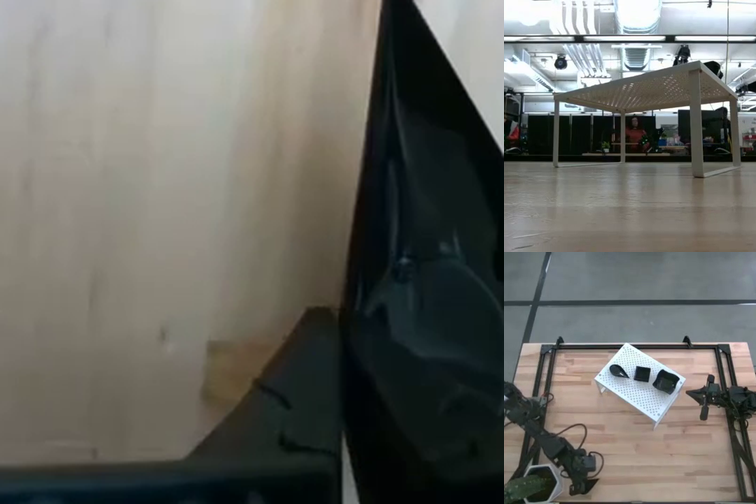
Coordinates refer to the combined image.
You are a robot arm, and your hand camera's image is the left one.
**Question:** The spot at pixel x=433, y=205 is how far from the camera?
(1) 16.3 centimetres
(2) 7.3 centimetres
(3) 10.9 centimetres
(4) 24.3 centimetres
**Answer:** (3) 10.9 centimetres

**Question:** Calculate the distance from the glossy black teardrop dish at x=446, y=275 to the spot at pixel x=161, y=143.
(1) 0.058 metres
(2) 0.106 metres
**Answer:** (1) 0.058 metres

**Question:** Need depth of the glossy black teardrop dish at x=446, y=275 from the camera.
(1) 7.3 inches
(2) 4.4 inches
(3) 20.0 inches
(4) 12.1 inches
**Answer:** (2) 4.4 inches

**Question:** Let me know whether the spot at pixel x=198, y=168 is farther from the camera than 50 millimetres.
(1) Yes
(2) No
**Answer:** (1) Yes

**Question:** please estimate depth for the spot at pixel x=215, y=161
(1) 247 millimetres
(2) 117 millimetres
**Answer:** (2) 117 millimetres

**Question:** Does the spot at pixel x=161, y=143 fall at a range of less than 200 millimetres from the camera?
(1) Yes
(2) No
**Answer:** (1) Yes

